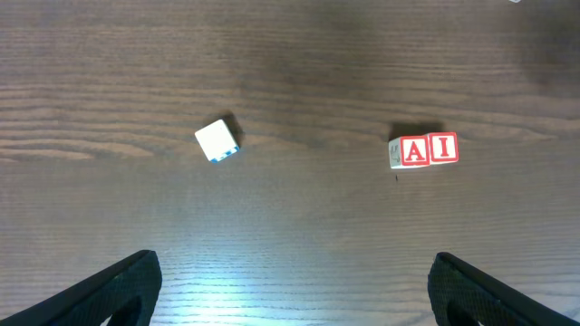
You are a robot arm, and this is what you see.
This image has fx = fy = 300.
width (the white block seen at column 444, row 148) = 2.9 cm
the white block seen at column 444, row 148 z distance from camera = 29.3 cm
